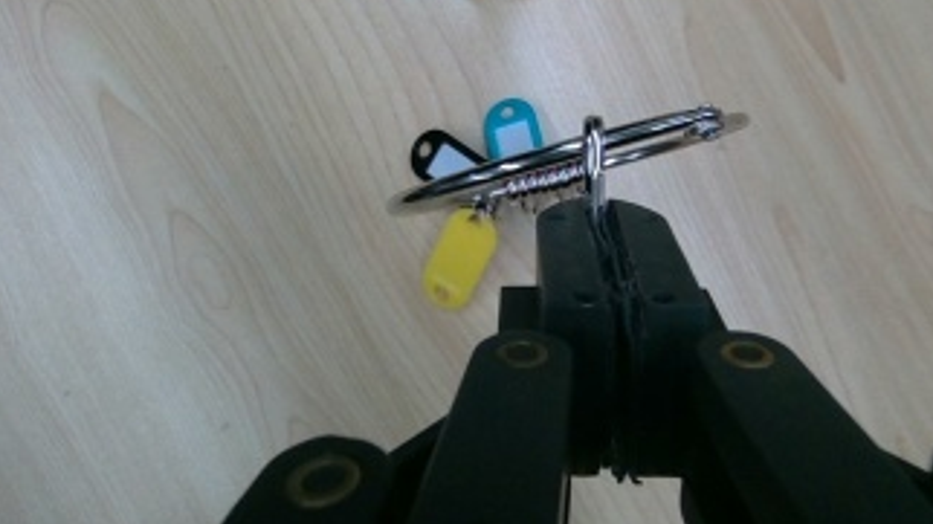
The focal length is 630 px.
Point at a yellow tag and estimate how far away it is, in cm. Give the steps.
Location: (467, 244)
Endpoints: (438, 301), (481, 216)
Apparent size = √((481 - 438)² + (301 - 216)²) = 95 px
Real size ≈ 3.9 cm
Distance = focal length × real size / apparent size = 630 × 3.9 / 95 = 25.9 cm
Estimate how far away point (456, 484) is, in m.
0.054
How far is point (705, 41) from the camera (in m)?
0.271
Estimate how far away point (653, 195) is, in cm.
26.8
